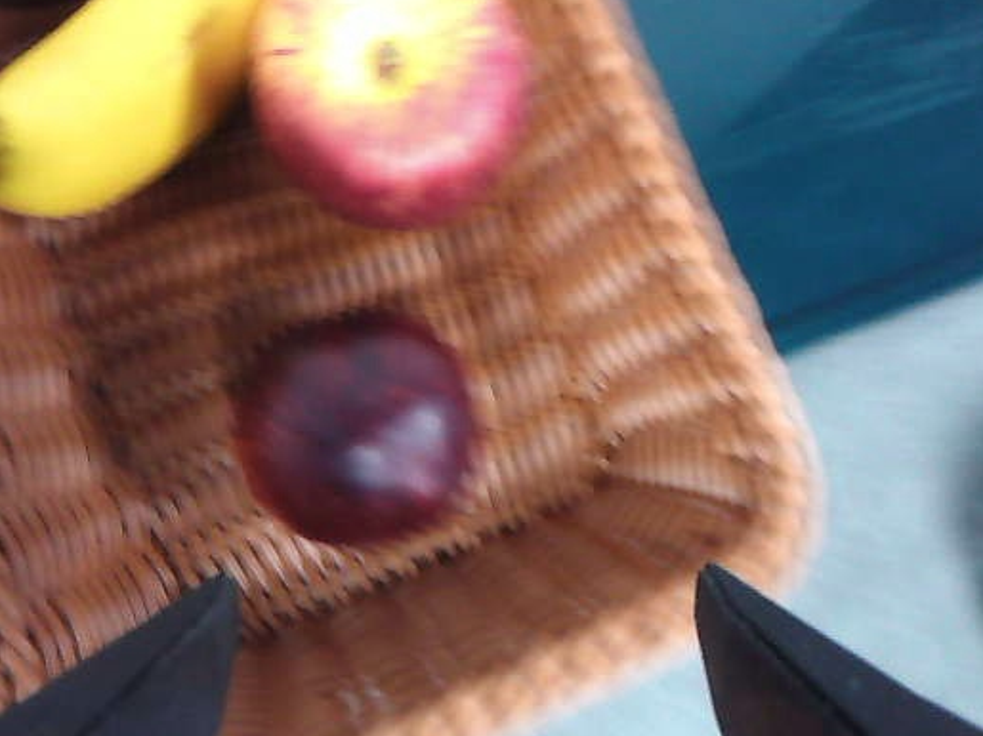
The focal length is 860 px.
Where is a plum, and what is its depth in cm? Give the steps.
Pixel: (357, 428)
Edges: (242, 465), (471, 397)
Span in pixels = √((471 − 242)² + (465 − 397)²) = 239 px
Actual span ≈ 5.7 cm
Distance = focal length × actual span / span in pixels = 860 × 5.7 / 239 = 20.5 cm
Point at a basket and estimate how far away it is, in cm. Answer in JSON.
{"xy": [648, 424], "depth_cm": 24.9}
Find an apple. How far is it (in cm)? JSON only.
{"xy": [388, 71], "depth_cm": 20.4}
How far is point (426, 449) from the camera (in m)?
0.195
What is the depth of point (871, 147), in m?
0.307
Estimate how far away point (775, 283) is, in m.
0.292
